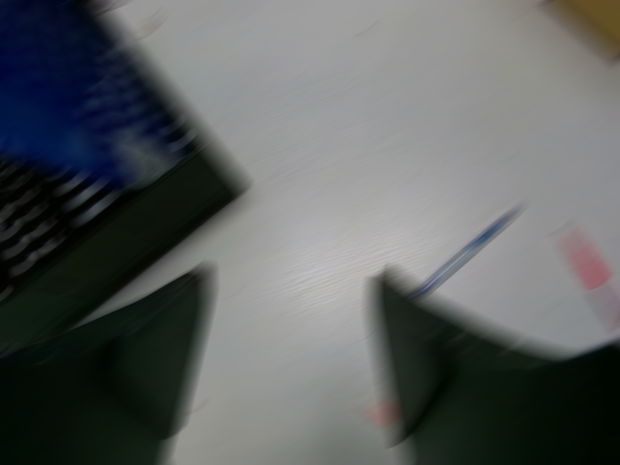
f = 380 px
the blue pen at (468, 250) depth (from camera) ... 32.3 cm.
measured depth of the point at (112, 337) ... 8.0 cm.
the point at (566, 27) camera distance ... 36.4 cm.
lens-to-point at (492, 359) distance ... 6.4 cm.
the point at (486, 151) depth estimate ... 34.4 cm.
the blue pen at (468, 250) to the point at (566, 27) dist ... 24.5 cm.
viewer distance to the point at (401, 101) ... 37.4 cm.
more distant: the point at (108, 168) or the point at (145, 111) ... The point at (145, 111).
